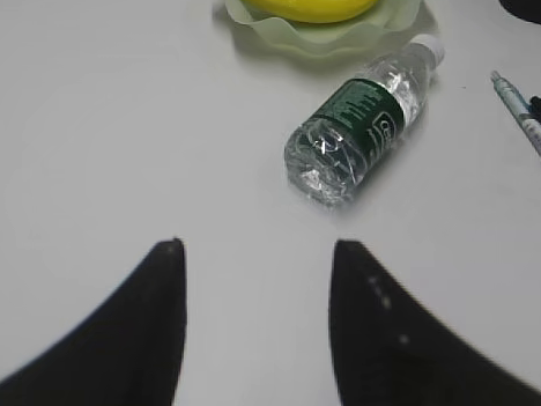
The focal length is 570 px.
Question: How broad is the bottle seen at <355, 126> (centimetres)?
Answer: approximately 5.5 centimetres

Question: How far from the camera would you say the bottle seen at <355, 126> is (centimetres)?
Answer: approximately 40.0 centimetres

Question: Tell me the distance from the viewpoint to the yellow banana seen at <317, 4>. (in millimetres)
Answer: approximately 531 millimetres

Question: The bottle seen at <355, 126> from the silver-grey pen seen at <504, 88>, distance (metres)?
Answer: approximately 0.172 metres

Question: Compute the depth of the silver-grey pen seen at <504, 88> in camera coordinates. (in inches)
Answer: approximately 19.2 inches

